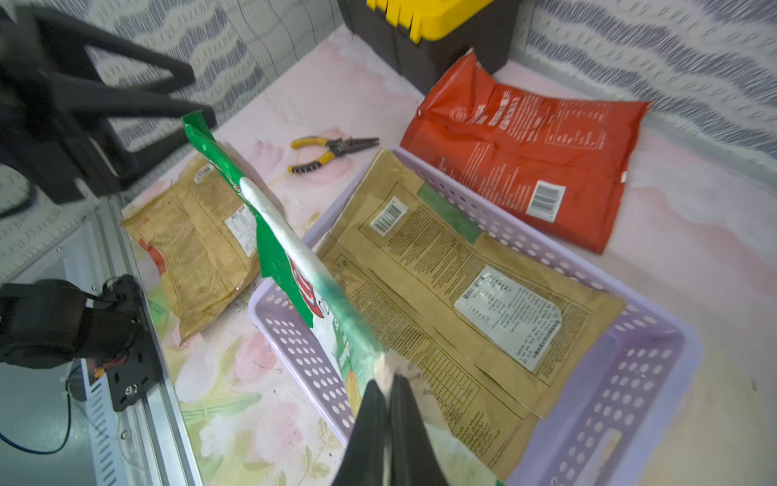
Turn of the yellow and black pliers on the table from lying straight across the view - 8°
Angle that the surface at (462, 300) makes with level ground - 10°
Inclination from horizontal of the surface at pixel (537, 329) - 30°
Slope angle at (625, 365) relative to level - 86°
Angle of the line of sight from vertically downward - 25°
